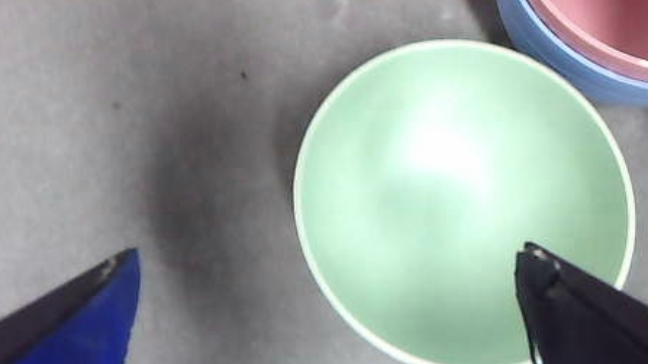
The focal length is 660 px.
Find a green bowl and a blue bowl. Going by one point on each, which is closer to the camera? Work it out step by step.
Green bowl: pixel (453, 154), depth ≈ 36.7 cm
Blue bowl: pixel (532, 38), depth ≈ 32.5 cm
Depths: 32.5 < 36.7
Answer: blue bowl
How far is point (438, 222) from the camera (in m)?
0.36
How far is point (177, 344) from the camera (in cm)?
34.3
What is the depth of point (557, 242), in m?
0.33
